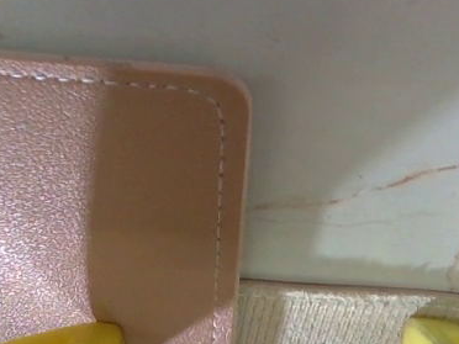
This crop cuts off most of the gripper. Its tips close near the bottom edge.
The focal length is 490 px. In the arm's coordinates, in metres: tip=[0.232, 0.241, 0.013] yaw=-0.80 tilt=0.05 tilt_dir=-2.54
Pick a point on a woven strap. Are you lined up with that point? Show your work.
Woven strap: at (353, 323)
Spot straight below the gripper: (257, 339)
Offset right in the picture ≈ 0.018 m
Offset up in the picture ≈ 0.005 m
Picture right, in the arm's axes = (cos(yaw), sin(yaw)) = (cos(-0.80), sin(-0.80)) = (0.697, -0.717)
Picture up, in the arm's axes = (-sin(yaw), cos(yaw)) = (0.717, 0.697)
Move = offset right × picture right + offset up × picture up = 0.018 × (0.697, -0.717) + 0.005 × (0.717, 0.697) = (0.016, -0.009) m
Target = tip + move = (0.232, 0.241) + (0.016, -0.009) = (0.248, 0.232) m
Length of the move = √(0.016² + (-0.009)²) = 0.018 m
Lined up (within 0.02 m)? 0.018 < 0.02, so yes
